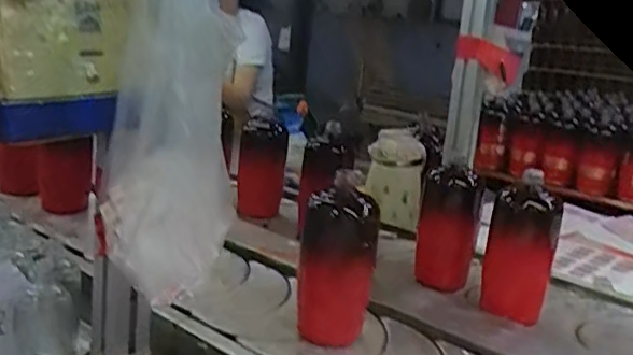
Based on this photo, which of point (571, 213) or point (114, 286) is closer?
point (114, 286)

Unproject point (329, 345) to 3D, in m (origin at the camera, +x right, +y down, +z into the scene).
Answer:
(0.015, 0.185, 0.706)

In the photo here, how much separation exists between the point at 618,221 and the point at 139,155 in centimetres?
111.0

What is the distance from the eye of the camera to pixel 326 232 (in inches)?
26.37

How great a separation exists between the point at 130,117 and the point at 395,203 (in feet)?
2.40

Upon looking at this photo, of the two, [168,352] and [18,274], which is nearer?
[18,274]

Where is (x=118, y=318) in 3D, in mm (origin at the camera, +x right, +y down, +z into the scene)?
(-182, 130, 591)

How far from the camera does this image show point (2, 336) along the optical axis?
0.61m

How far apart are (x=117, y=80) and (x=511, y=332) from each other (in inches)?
21.02

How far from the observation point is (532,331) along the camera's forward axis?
76.8 centimetres

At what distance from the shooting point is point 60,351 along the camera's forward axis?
26.14 inches

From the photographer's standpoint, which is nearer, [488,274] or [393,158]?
[488,274]

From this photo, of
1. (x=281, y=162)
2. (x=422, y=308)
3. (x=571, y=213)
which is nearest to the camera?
(x=422, y=308)

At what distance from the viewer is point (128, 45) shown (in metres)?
0.48

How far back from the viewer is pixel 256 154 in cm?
106.8

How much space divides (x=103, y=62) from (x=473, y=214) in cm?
54.4

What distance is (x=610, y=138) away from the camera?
141.4cm

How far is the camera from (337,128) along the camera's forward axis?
99.9cm

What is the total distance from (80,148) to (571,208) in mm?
975

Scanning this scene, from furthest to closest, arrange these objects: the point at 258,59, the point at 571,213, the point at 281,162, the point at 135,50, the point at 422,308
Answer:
the point at 258,59, the point at 571,213, the point at 281,162, the point at 422,308, the point at 135,50

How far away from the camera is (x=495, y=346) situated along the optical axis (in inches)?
27.79

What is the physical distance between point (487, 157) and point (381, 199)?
0.52 meters

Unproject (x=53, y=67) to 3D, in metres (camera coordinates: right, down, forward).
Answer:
(-0.206, -0.086, 0.502)
